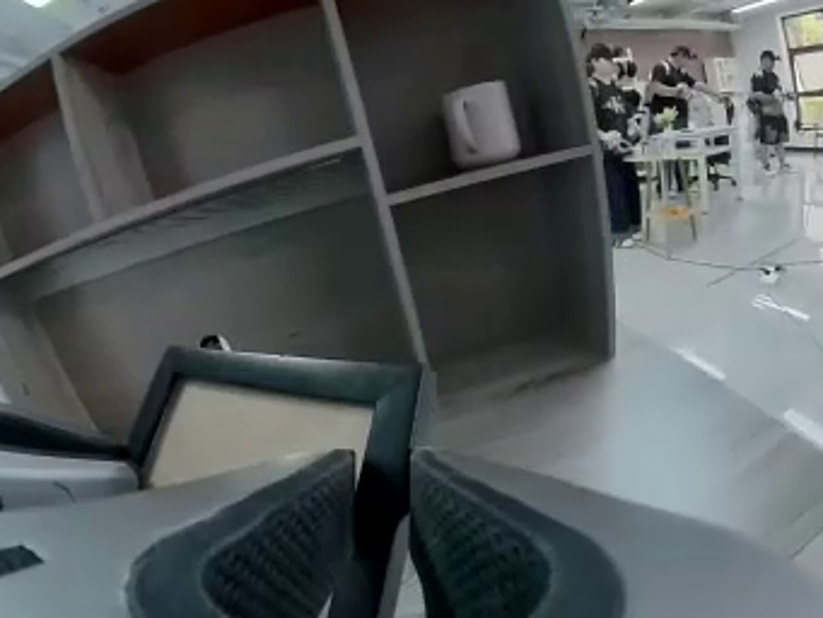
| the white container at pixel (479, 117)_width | 0.078 m |
